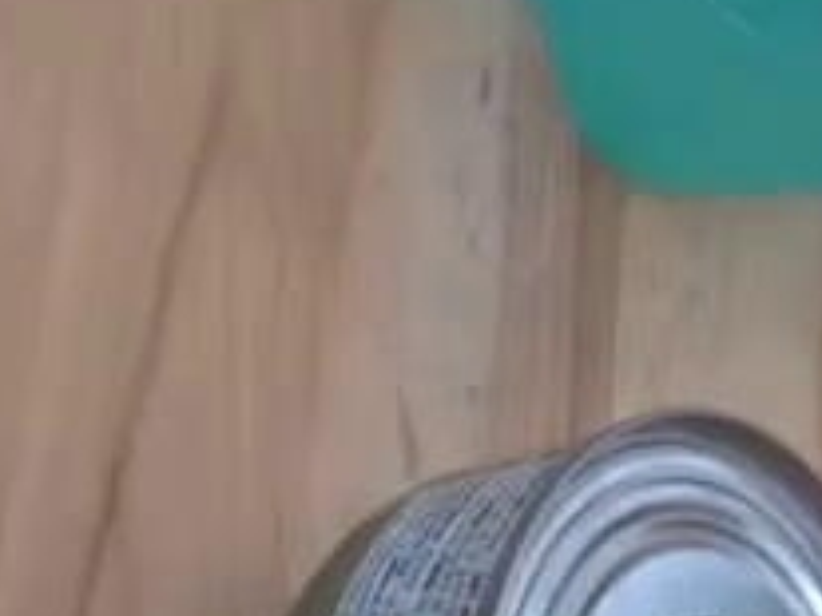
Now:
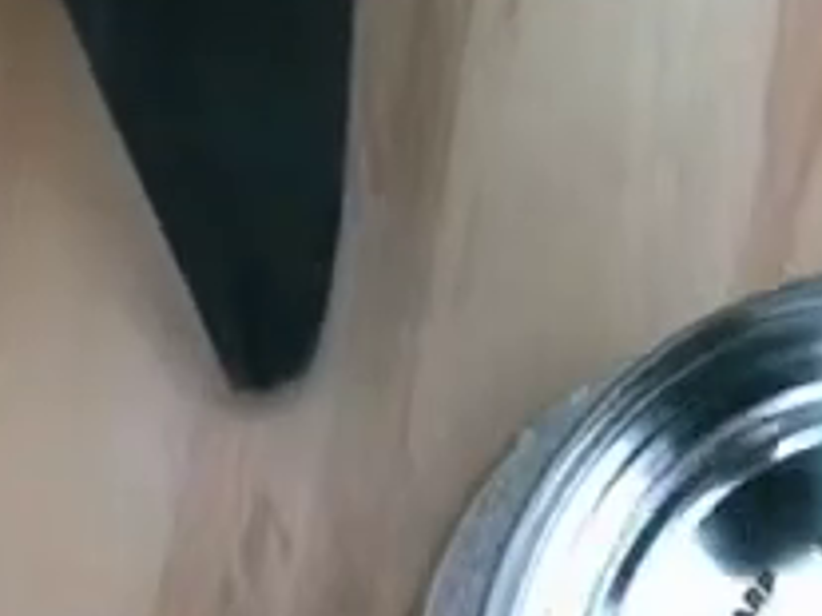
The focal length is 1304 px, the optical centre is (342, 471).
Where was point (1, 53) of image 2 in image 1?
[259, 543]
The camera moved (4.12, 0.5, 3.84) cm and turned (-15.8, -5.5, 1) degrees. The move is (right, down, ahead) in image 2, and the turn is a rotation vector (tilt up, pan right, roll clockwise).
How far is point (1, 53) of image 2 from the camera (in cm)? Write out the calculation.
In image 1: (259, 543)
Lens distortion: small
With the camera's turn undone = (259, 543) rotated by (15.8, 5.5, -1) degrees = (383, 179)
Disparity in x = 383 − 1 = 382 px
Pixels from centre = 383 − 342 = 41 px
Depth = (focal length × move right − pixels from centre × move ahead) / disparity = (1304 × 4.12 − 41 × 3.84) / 382 = (5372.48 − 157.44) / 382 = 5215.04 / 382 = 13.7 cm
